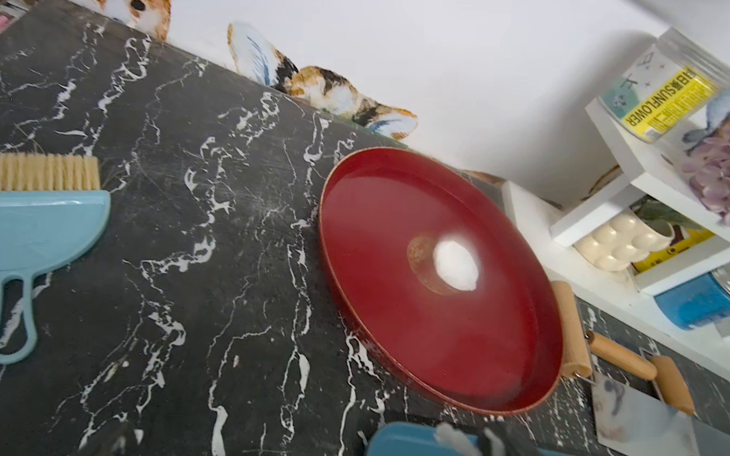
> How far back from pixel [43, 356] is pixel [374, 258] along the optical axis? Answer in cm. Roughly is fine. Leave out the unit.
19
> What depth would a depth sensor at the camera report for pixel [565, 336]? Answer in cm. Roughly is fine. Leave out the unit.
43
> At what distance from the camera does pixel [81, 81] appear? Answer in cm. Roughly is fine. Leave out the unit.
32
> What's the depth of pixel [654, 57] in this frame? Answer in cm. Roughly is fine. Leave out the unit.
46
